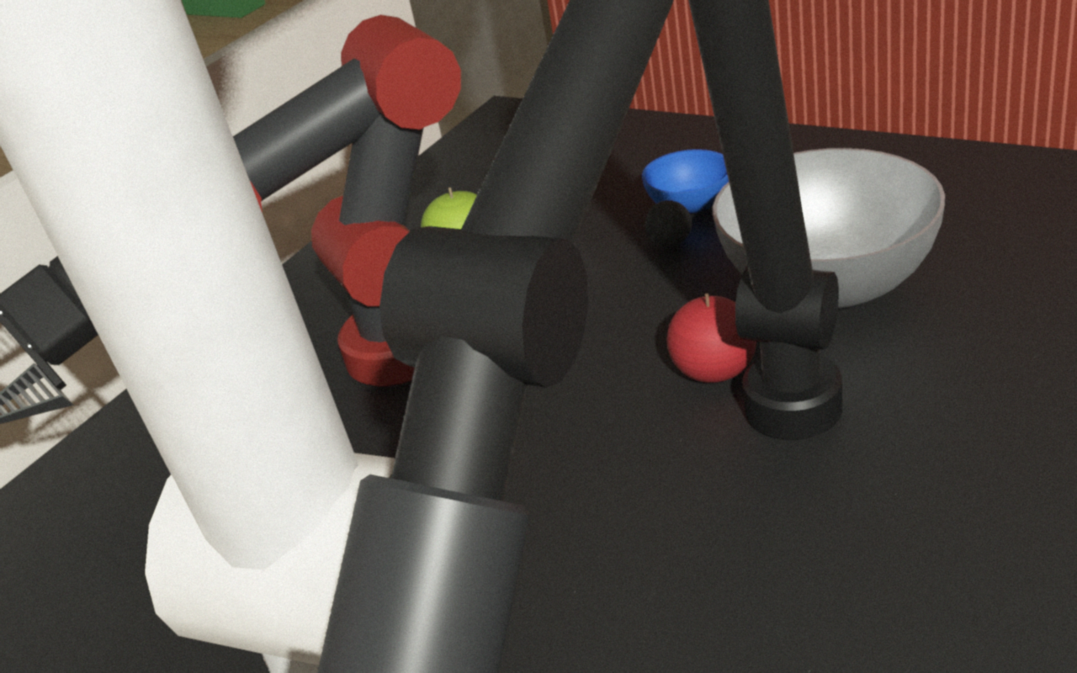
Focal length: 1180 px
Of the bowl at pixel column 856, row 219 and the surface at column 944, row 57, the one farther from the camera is the surface at column 944, row 57.
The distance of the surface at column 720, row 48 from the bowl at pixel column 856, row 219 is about 448 millimetres.
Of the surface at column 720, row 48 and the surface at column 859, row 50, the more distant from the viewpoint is the surface at column 859, row 50.
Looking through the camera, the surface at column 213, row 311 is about 464 millimetres away.
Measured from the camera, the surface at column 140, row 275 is 446 millimetres away.
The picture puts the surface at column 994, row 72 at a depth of 1298 millimetres.
